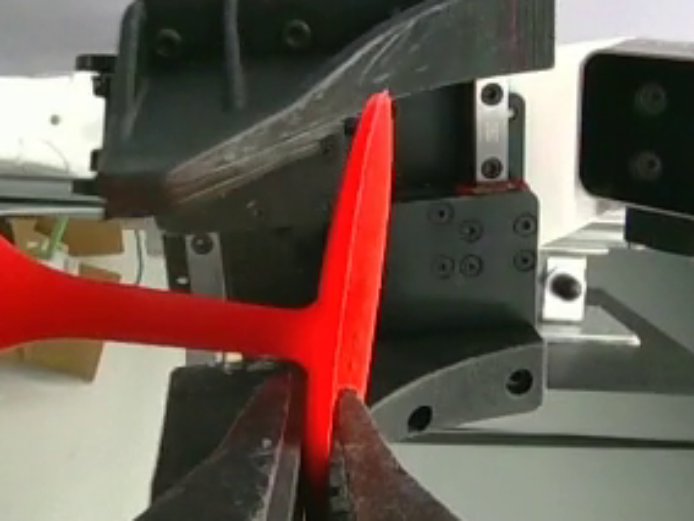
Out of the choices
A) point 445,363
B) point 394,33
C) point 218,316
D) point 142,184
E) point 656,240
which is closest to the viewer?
point 218,316

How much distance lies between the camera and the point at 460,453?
3.23 m

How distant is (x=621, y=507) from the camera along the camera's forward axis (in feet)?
10.15

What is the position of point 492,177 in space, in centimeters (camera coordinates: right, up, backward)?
(3.9, 2.2, -25.9)

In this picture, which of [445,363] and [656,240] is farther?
[656,240]

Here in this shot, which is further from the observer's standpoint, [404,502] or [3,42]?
[3,42]

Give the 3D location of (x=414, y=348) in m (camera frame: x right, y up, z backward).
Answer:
(0.018, -0.023, -0.255)

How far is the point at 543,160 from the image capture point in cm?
27.0

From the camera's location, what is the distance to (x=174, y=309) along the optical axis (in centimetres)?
14.3

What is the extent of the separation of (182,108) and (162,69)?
0.03 m

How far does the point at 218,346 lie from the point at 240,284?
4.98 inches

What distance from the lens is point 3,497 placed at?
2.54 metres

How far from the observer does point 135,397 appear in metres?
2.72

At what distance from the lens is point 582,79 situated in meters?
0.26

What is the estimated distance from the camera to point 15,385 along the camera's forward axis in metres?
2.69

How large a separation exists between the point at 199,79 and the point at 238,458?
0.14 metres

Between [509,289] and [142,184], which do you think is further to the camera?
[509,289]

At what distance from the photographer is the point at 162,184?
0.534ft

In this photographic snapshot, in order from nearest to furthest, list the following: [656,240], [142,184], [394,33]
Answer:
[142,184], [394,33], [656,240]

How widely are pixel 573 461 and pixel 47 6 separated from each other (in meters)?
2.83

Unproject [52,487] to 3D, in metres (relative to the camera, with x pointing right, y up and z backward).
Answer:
(-0.796, -0.613, -2.562)

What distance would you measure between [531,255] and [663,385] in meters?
0.53

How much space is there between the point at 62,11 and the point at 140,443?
208.4cm
